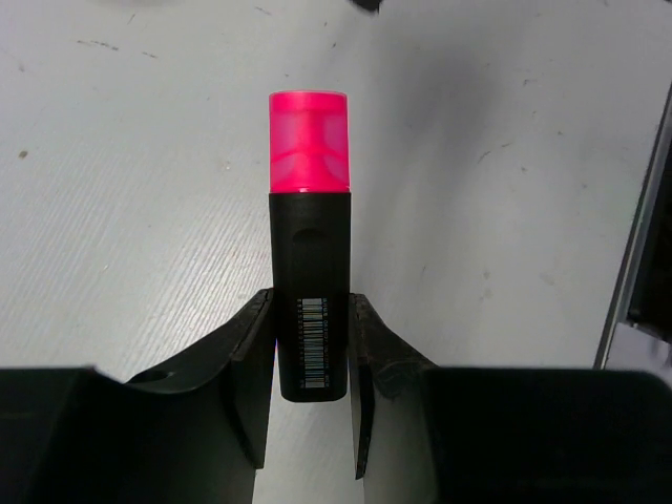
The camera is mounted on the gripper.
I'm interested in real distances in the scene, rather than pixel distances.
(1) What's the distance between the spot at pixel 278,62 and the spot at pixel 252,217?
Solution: 13.9 cm
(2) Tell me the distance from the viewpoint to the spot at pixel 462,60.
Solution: 36.9 cm
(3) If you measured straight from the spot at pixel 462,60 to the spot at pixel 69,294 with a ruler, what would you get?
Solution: 37.9 cm
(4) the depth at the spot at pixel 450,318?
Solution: 32.6 cm
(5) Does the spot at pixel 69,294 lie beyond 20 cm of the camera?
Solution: yep
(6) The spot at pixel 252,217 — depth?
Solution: 32.5 cm
